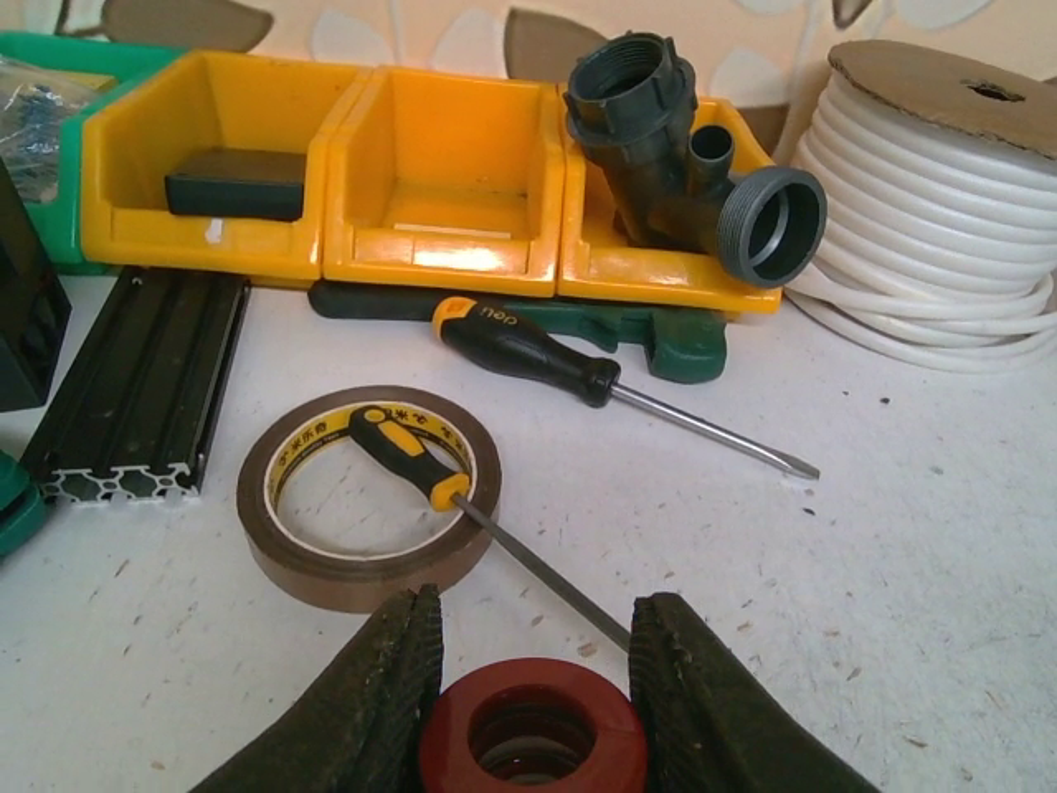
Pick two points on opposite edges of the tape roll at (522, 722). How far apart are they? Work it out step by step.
Physical size ≈ 2.8 cm
Edges: (425, 726), (641, 726)
Size in the image = 641 - 425 = 216 px
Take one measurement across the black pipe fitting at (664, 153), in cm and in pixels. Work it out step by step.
Physical size ≈ 15.6 cm
Edges: (576, 68), (792, 277)
Size in the image = √((792 - 576)² + (277 - 68)²) = 301 px
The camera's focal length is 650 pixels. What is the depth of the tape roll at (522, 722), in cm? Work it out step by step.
Depth = focal length · physical size / size in the image = 650 · 2.8 / 216 = 8.4 cm
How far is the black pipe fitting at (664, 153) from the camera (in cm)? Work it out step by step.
Depth = focal length · physical size / size in the image = 650 · 15.6 / 301 = 33.7 cm
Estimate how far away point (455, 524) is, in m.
0.23
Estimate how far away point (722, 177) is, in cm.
31.3
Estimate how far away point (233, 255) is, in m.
0.32
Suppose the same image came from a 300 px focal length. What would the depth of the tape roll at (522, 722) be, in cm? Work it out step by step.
Depth = focal length · physical size / size in the image = 300 · 2.8 / 216 = 3.9 cm
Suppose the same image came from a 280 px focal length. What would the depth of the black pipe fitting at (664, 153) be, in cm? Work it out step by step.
Depth = focal length · physical size / size in the image = 280 · 15.6 / 301 = 14.5 cm
